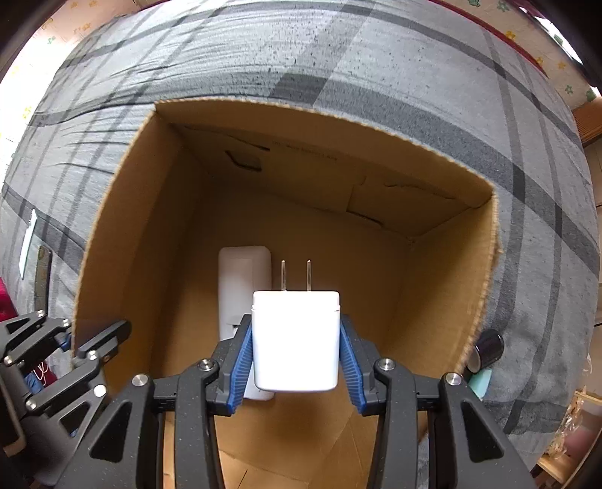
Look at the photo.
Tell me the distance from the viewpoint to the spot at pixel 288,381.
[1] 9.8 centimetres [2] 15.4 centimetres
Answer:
1
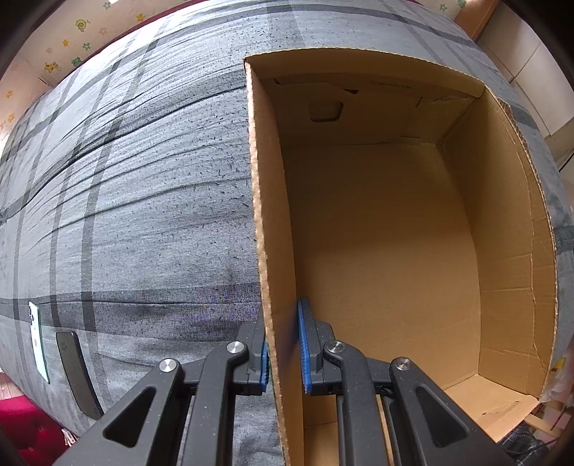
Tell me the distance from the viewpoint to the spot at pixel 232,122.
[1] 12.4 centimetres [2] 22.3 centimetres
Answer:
2
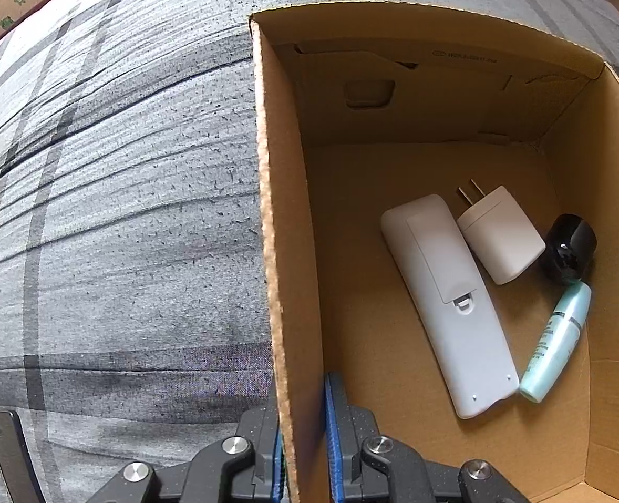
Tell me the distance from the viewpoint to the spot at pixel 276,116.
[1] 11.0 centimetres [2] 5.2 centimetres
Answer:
1
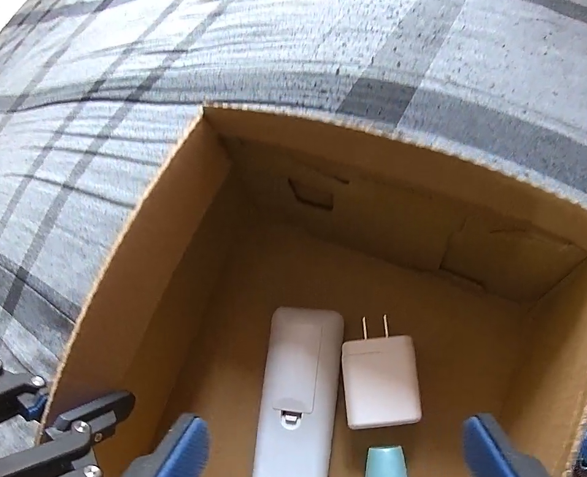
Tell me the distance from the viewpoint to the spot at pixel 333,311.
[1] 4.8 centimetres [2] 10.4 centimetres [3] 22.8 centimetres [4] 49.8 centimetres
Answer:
3
